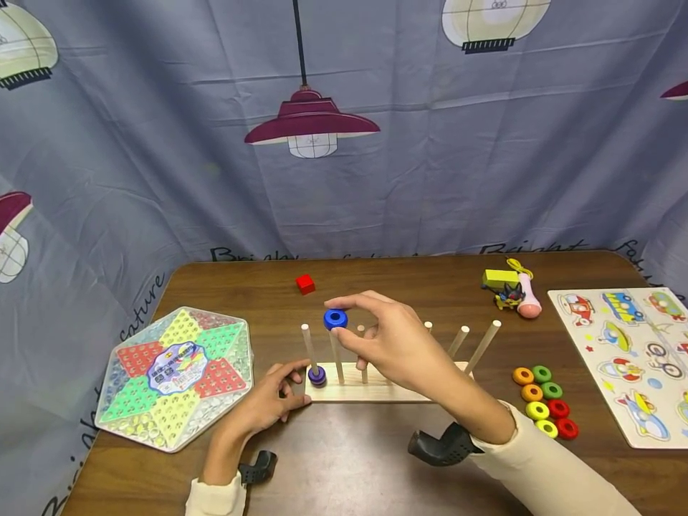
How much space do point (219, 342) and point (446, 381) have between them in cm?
45.7

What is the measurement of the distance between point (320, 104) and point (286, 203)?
206mm

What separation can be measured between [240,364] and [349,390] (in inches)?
7.94

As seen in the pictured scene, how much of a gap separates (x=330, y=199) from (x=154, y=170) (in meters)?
0.311

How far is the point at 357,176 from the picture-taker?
23.06 inches

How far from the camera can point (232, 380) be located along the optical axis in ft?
1.896

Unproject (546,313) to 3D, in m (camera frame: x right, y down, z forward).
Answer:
(0.381, 0.115, 0.651)

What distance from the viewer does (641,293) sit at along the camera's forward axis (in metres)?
0.673

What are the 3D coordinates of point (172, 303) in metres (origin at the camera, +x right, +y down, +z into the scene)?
(-0.369, 0.108, 0.708)

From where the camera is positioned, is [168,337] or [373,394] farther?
[168,337]

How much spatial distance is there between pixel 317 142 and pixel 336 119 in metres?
0.047

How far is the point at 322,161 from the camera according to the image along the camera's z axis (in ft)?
1.824

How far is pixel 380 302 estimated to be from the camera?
0.360m

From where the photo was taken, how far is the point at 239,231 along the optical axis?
71.1 cm

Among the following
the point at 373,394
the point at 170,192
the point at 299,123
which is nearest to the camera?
the point at 299,123

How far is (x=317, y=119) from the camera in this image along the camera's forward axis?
1.636ft

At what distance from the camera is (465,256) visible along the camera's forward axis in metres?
0.774

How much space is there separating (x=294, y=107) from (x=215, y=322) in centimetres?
45.8

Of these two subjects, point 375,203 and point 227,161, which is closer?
point 227,161

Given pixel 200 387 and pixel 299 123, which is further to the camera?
pixel 200 387

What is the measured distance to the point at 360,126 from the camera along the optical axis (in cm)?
51.3

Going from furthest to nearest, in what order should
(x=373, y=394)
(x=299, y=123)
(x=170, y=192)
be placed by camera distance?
(x=170, y=192)
(x=373, y=394)
(x=299, y=123)

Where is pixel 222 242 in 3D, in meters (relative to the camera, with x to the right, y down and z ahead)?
(-0.273, -0.038, 0.742)
